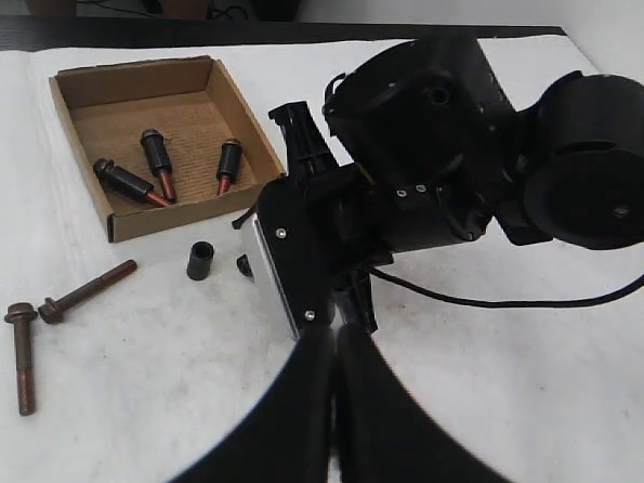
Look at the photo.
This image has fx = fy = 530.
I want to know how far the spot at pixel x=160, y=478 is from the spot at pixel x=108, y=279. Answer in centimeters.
14.5 cm
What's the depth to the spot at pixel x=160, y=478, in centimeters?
35.6 cm
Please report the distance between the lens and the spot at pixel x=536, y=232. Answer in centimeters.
28.4 cm
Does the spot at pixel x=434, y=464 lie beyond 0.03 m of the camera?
yes
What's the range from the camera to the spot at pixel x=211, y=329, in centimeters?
41.8 cm
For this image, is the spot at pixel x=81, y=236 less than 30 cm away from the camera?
no
